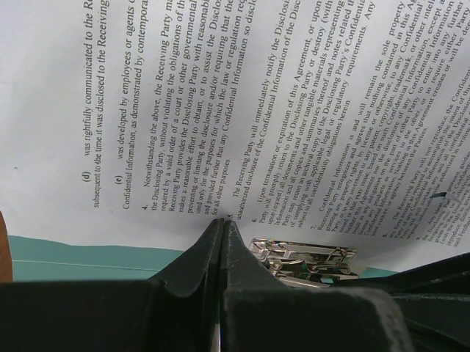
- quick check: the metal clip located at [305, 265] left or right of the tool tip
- That's right.
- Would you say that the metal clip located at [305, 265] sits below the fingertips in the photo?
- Yes.
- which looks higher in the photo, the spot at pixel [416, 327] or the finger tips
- The finger tips are higher in the photo.
